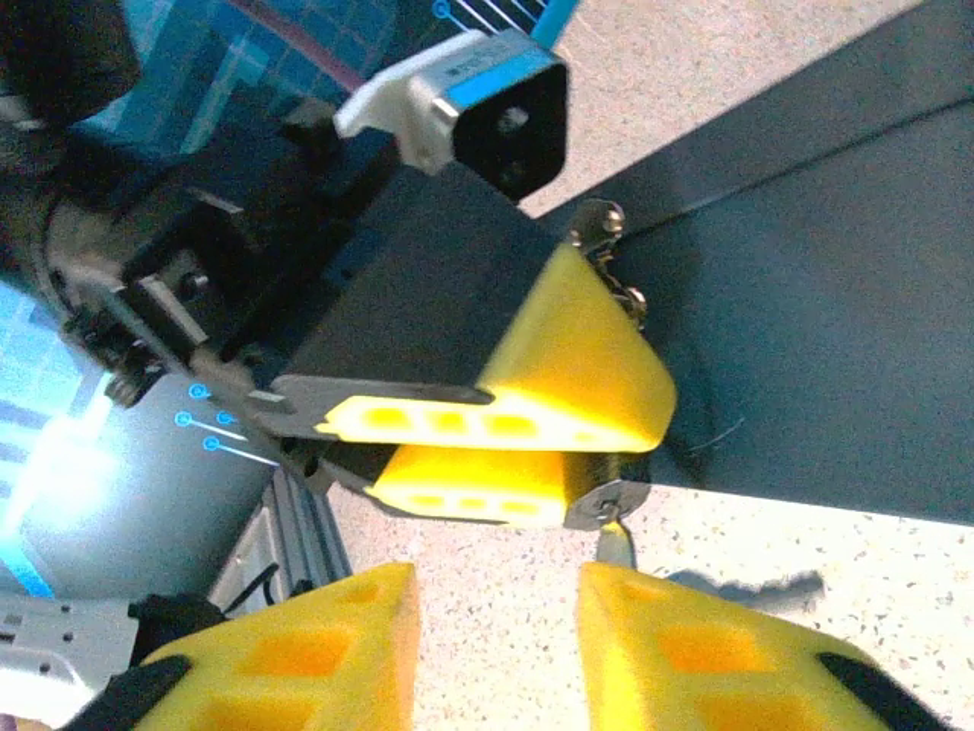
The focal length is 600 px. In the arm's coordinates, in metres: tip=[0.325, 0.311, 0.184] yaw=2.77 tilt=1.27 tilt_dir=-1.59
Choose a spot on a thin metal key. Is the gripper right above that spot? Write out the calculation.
Thin metal key: at (611, 536)
Where the gripper would land: (914, 706)
Offset right in the image ≈ -0.006 m
Offset up in the image ≈ 0.021 m
Image right, in the arm's axes = (cos(yaw), sin(yaw)) = (cos(2.77), sin(2.77)) = (-0.932, 0.363)
Image up, in the arm's axes = (-sin(yaw), cos(yaw)) = (-0.363, -0.932)
Move = offset right · image right + offset up · image up = -0.006 · (-0.932, 0.363) + 0.021 · (-0.363, -0.932) = (-0.002, -0.022) m
New position = tip + move = (0.325, 0.311) + (-0.002, -0.022) = (0.323, 0.289) m
Length of the move = √((-0.002)² + (-0.022)²) = 0.022 m
Lined up (within 0.02 m)? 0.022 ≥ 0.02, so no
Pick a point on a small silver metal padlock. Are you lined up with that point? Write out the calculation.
Small silver metal padlock: at (606, 500)
Where the gripper would land: (914, 706)
Offset right in the image ≈ 0.003 m
Offset up in the image ≈ 0.024 m
Image right, in the arm's axes = (cos(yaw), sin(yaw)) = (cos(2.77), sin(2.77)) = (-0.932, 0.363)
Image up, in the arm's axes = (-sin(yaw), cos(yaw)) = (-0.363, -0.932)
Move = offset right · image right + offset up · image up = 0.003 · (-0.932, 0.363) + 0.024 · (-0.363, -0.932) = (-0.012, -0.021) m
New position = tip + move = (0.325, 0.311) + (-0.012, -0.021) = (0.313, 0.290) m
Length of the move = √((-0.012)² + (-0.021)²) = 0.024 m
Lined up (within 0.02 m)? 0.024 ≥ 0.02, so no
